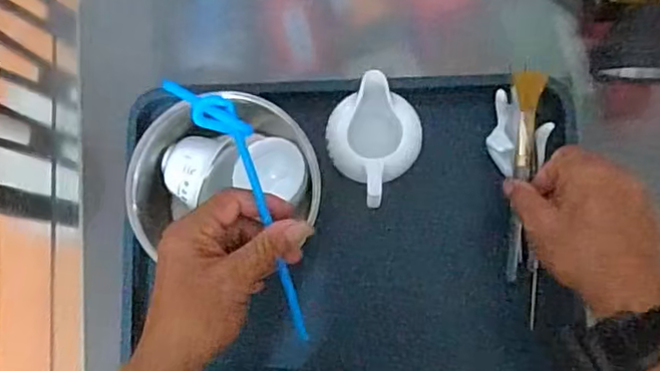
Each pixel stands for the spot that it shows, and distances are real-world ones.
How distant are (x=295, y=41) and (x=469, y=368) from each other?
0.40 metres

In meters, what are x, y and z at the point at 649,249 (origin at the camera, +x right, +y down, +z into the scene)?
(0.205, 0.042, 0.422)

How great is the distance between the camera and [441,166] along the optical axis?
0.58 meters

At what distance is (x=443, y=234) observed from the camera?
0.59m

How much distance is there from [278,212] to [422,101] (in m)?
0.21

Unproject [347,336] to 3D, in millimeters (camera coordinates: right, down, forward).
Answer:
(16, 144, 588)

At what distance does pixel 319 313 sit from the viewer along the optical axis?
1.901 feet

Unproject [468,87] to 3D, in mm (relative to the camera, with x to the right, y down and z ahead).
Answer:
(122, -86, 571)

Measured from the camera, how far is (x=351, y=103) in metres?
0.54

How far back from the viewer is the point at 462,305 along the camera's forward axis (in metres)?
0.60

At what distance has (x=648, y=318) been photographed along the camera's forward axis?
0.39 m

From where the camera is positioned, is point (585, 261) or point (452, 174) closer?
point (585, 261)

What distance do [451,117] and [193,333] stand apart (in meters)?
0.32

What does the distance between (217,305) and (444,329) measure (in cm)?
29.3

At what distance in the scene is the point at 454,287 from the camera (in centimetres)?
59.6

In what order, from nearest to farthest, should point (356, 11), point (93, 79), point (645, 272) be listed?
1. point (645, 272)
2. point (93, 79)
3. point (356, 11)

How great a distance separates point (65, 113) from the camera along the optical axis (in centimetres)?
62.9

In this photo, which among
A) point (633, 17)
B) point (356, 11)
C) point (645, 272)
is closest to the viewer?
point (645, 272)

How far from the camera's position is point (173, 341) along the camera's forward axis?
361mm

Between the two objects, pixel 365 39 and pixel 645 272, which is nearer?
pixel 645 272

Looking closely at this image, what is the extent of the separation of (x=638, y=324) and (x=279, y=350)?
0.978ft

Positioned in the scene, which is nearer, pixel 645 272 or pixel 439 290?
pixel 645 272

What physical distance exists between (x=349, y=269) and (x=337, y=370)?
9.9cm
